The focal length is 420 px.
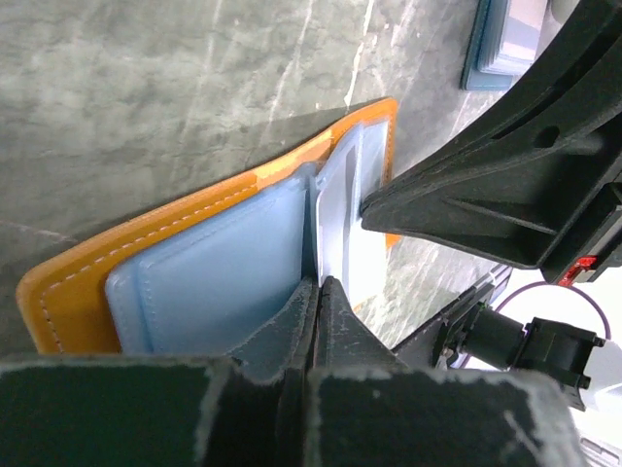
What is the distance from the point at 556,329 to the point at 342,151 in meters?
0.404

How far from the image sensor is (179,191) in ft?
0.380

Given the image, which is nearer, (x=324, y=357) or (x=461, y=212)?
(x=324, y=357)

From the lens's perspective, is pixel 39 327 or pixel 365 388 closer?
pixel 365 388

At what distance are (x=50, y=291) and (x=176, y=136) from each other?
0.046 meters

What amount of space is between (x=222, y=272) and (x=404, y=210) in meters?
0.084

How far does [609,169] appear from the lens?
0.449 ft

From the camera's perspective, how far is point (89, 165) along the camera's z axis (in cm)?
9.5

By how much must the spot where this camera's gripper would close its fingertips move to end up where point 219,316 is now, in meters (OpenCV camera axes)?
(-0.033, 0.007, -0.017)

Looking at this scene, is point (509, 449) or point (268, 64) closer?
point (509, 449)

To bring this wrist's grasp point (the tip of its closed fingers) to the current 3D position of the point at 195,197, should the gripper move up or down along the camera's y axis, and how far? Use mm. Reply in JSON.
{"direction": "up", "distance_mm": 28}

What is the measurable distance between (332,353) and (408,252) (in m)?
0.203

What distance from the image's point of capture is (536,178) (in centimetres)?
15.8

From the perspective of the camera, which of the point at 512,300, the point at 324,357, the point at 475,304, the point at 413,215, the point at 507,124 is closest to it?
the point at 324,357

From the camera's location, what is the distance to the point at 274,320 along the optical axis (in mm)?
101

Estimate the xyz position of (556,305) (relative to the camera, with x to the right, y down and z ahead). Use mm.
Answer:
(432, 126, 704)

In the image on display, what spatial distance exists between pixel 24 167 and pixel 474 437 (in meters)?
0.092

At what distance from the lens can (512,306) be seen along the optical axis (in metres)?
0.754

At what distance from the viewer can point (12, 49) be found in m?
0.077

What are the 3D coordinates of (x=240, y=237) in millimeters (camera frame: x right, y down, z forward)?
(-21, 1, 130)

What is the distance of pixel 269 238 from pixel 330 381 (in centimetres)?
10.9

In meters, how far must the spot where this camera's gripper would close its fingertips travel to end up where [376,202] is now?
0.048

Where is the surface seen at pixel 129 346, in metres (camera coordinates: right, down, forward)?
(-0.047, 0.029, 0.112)

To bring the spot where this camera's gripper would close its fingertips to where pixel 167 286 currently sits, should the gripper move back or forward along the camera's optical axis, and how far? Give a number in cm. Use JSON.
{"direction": "back", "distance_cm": 3.5}

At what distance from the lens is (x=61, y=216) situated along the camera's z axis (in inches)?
3.70

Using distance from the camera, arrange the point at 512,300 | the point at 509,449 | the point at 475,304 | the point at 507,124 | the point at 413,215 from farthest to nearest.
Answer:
the point at 512,300 > the point at 475,304 > the point at 413,215 > the point at 507,124 > the point at 509,449

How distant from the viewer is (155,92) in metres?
0.100
